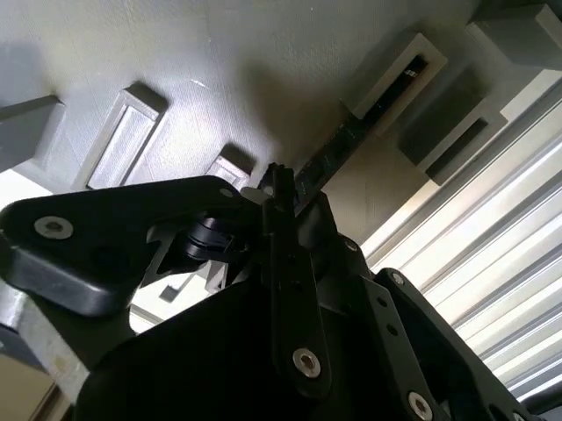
Need depth of the spot at x=42, y=152 from the camera. Report lengths in m.
0.162 m
From the spot at x=120, y=123, how far is the spot at x=42, y=152 in m?
0.046 m
How far does the spot at x=49, y=153 sit from the spot at x=168, y=306 in m?
0.111 m
Camera distance of the spot at x=288, y=49 in m?
0.141 m
Guess how far the spot at x=120, y=123 is from the lens. Report lengths in m.
0.149 m
